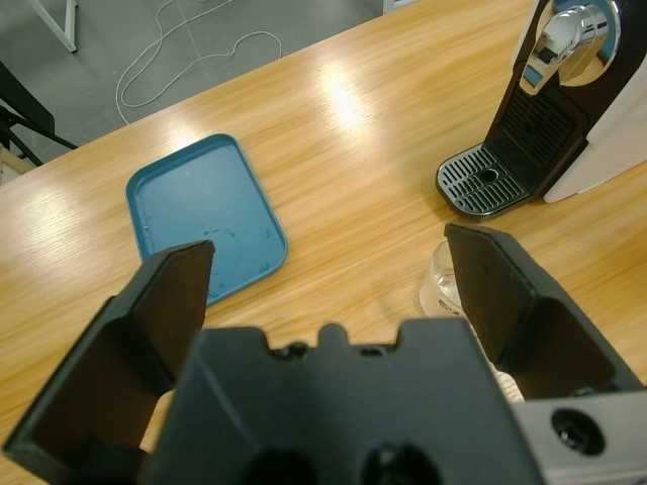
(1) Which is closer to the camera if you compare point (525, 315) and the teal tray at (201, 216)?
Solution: Going with point (525, 315).
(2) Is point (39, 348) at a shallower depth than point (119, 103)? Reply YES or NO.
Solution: YES
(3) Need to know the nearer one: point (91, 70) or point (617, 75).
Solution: Point (617, 75) is nearer the lens.
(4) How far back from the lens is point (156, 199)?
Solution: 41.3 cm.
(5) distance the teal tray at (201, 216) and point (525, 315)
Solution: Looks like 39.0 cm.
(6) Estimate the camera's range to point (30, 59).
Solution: That's 203.3 cm.
